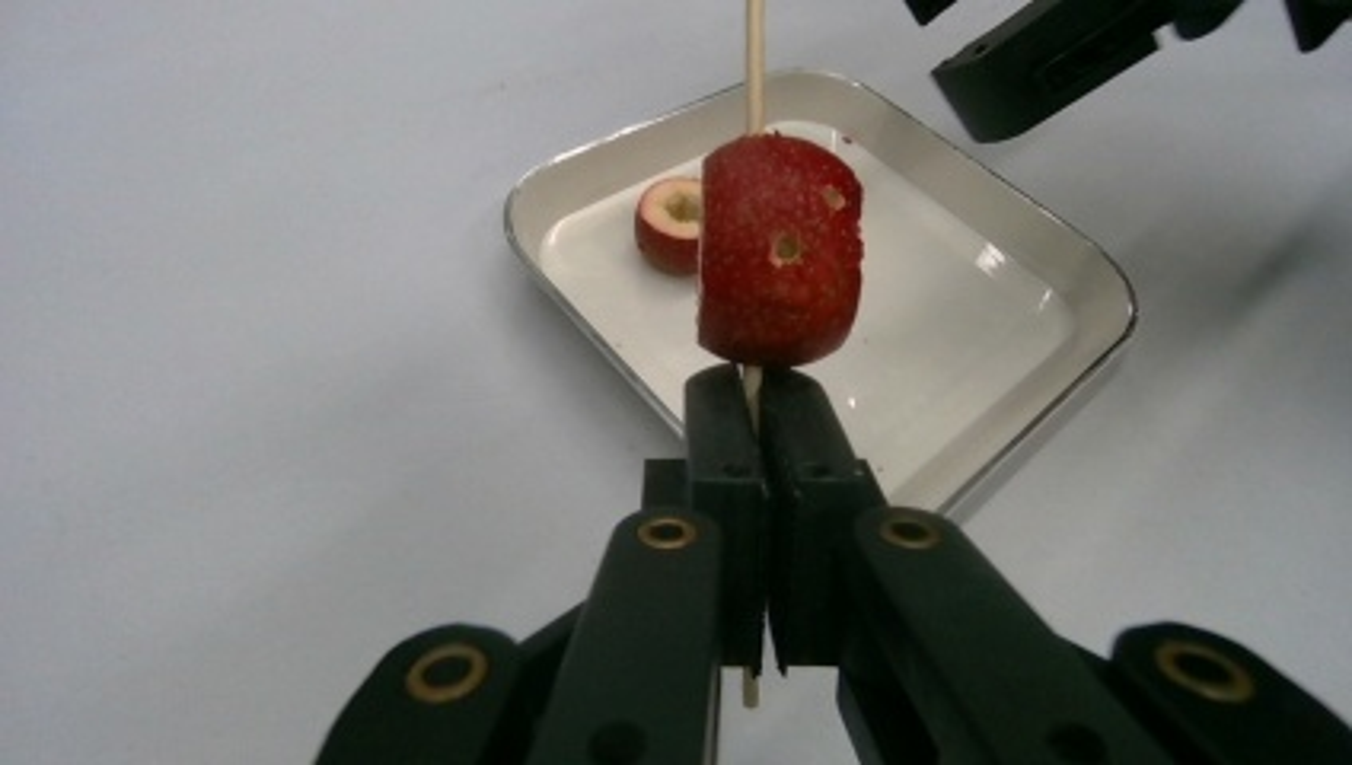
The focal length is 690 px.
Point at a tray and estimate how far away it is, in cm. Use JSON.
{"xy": [996, 307], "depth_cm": 22.0}
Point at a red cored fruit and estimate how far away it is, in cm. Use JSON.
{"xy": [782, 243], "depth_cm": 8.9}
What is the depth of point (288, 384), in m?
0.181
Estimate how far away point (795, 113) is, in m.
0.263
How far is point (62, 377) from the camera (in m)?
0.175
